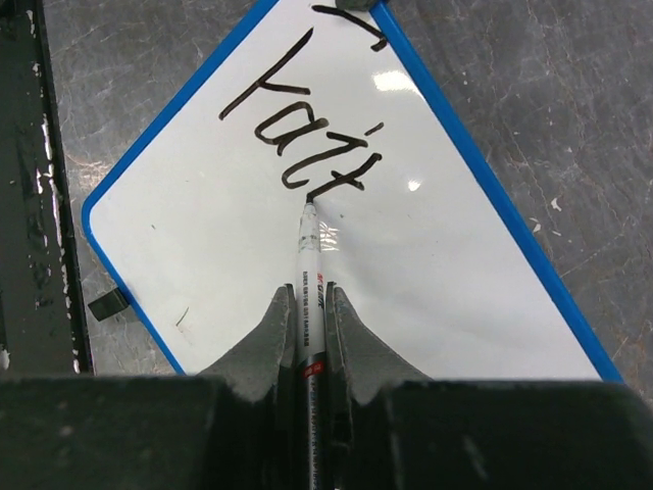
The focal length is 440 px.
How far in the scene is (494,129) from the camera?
13.46 inches

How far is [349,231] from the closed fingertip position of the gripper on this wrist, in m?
0.048

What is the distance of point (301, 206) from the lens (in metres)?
0.195

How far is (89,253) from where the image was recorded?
0.283m

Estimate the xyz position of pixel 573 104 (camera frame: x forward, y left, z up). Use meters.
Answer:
(0.357, -0.199, 0.113)

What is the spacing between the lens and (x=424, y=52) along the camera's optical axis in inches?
13.17

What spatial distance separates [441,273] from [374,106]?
0.231ft

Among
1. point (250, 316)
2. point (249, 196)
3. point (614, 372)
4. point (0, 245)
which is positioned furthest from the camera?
point (0, 245)

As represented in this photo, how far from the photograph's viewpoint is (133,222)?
0.239m

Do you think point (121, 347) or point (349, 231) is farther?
point (121, 347)

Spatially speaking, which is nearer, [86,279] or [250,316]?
[250,316]

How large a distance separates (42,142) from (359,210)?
226 millimetres

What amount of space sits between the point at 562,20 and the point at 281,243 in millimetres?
319

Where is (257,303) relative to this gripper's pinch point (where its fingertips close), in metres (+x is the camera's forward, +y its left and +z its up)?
(0.073, 0.031, -0.012)

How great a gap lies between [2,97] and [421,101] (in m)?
0.272

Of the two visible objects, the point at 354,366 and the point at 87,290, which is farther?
the point at 87,290

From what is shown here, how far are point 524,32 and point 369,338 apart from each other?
0.352 metres

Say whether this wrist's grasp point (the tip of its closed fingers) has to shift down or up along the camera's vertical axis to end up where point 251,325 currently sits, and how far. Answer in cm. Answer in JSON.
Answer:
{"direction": "down", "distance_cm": 2.4}

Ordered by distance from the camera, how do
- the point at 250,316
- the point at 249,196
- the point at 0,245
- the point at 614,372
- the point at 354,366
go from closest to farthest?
the point at 354,366
the point at 614,372
the point at 249,196
the point at 250,316
the point at 0,245

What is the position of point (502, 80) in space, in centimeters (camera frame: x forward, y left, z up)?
(34.6, -13.7, 12.9)

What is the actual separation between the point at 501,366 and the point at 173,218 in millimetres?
169

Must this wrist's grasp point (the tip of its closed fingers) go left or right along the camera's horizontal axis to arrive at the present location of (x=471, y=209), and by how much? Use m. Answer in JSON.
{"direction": "right", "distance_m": 0.058}

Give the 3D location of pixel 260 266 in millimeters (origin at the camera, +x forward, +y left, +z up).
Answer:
(214, 32, -11)

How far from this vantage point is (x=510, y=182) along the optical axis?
1.122ft

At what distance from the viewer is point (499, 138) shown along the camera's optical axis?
34.2 centimetres

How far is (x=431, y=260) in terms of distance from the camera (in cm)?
17.9

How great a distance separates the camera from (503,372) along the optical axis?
7.14 inches
